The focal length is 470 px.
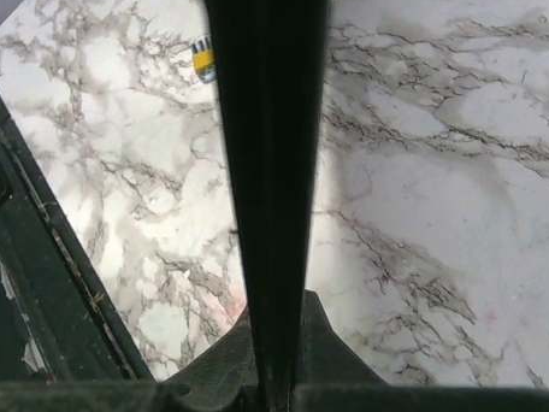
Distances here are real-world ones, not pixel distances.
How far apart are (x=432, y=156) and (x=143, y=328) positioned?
0.902 feet

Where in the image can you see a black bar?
(270, 130)

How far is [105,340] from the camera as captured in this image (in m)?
0.421

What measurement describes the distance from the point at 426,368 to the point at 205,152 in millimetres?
280

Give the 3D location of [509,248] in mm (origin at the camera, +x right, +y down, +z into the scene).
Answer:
(152, 27, 293)

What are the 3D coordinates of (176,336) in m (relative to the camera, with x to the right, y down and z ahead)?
(-0.080, 0.107, 0.385)

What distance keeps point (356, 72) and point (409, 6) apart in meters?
0.075

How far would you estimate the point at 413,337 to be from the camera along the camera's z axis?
29.8cm

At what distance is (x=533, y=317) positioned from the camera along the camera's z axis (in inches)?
10.63

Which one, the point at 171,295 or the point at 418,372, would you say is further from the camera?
the point at 171,295

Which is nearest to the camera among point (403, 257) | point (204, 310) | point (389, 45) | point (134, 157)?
point (403, 257)

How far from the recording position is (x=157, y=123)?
50.8 centimetres

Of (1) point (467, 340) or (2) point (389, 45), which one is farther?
(2) point (389, 45)

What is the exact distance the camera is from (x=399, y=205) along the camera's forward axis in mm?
343

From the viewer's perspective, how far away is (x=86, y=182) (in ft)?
1.710

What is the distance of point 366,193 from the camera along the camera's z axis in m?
0.359

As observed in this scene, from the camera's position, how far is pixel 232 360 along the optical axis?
9.0 cm

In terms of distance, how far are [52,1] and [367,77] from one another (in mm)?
554
